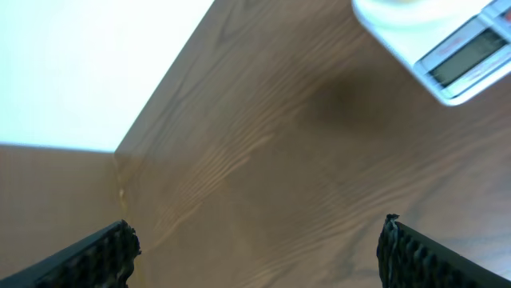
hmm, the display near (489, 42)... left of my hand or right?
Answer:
Right!
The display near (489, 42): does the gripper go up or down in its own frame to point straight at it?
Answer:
The gripper should go up.
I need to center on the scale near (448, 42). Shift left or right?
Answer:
From what I can see, right.
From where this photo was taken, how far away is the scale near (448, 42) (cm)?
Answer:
Around 26.8 centimetres.
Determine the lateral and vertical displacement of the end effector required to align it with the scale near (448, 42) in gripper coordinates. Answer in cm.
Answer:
The gripper should go 19.9 centimetres to the right and 5.0 centimetres up.
